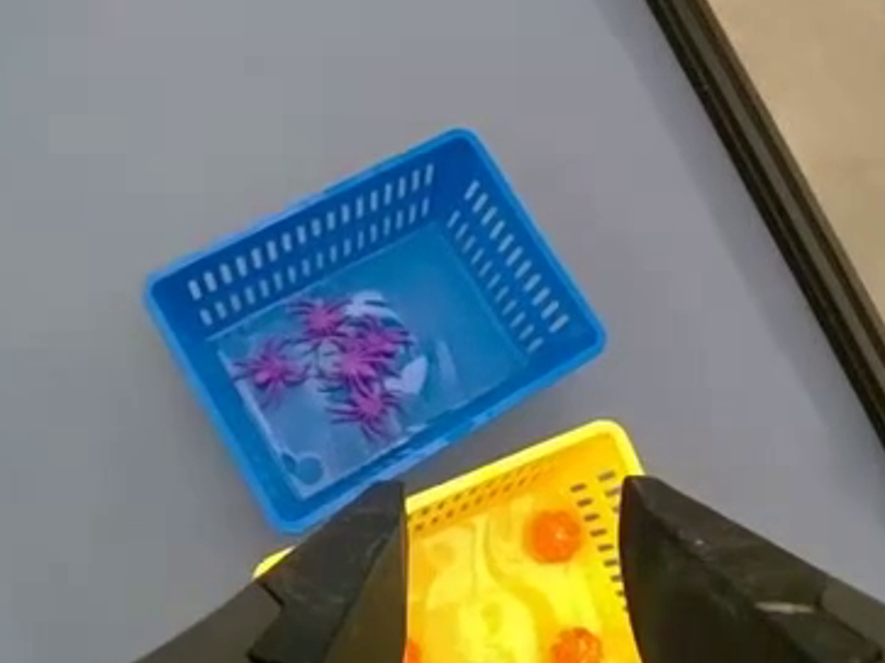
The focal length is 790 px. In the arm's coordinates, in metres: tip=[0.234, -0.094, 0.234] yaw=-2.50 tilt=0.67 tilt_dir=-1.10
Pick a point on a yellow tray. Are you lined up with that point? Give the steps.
Yellow tray: pixel (510, 642)
Where the gripper would land if it went straight down: (379, 599)
Error right in the picture ≈ 0.056 m
Error up in the picture ≈ -0.017 m
Picture right, in the arm's axes = (cos(yaw), sin(yaw)) = (cos(-2.50), sin(-2.50)) = (-0.801, -0.598)
Picture up, in the arm's axes = (-sin(yaw), cos(yaw)) = (0.598, -0.801)
Move = error right · picture right + error up · picture up = 0.056 · (-0.801, -0.598) + (-0.017) · (0.598, -0.801) = (-0.055, -0.020) m
Target = tip + move = (0.234, -0.094) + (-0.055, -0.020) = (0.179, -0.114) m
Distance to move = √((-0.055)² + (-0.020)²) = 0.059 m
Lined up (within 0.02 m)? 0.059 ≥ 0.02, so no
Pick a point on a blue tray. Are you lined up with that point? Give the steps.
Blue tray: pixel (366, 325)
Where the gripper would land if it went straight down: (379, 599)
Error right in the picture ≈ -0.010 m
Error up in the picture ≈ 0.121 m
Picture right, in the arm's axes = (cos(yaw), sin(yaw)) = (cos(-2.50), sin(-2.50)) = (-0.801, -0.598)
Picture up, in the arm's axes = (-sin(yaw), cos(yaw)) = (0.598, -0.801)
Move = error right · picture right + error up · picture up = -0.010 · (-0.801, -0.598) + 0.121 · (0.598, -0.801) = (0.080, -0.091) m
Target = tip + move = (0.234, -0.094) + (0.080, -0.091) = (0.314, -0.185) m
Distance to move = √(0.080² + (-0.091)²) = 0.121 m
Lined up (within 0.02 m)? 0.121 ≥ 0.02, so no
